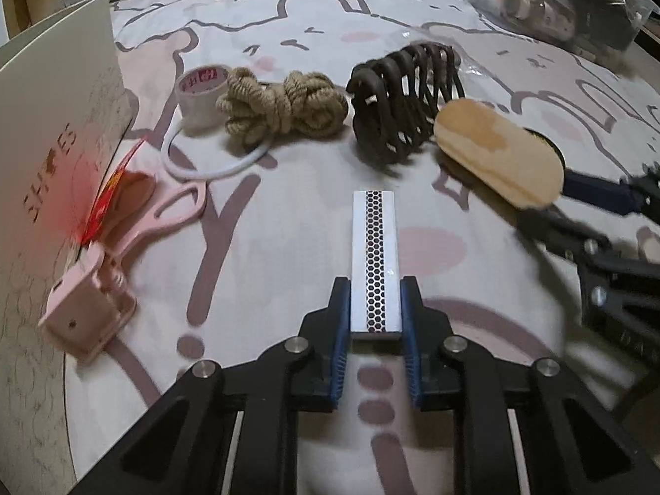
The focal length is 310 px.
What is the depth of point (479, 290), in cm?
13.7
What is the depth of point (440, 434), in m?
0.094
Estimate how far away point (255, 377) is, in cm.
6.4
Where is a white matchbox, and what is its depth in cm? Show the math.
Pixel: (373, 255)
Edge pixels: (351, 264), (398, 264)
Size in the image = 398 - 351 = 47 px
Physical size ≈ 1.9 cm
Distance = focal length * physical size / size in the image = 310 * 1.9 / 47 = 12.5 cm
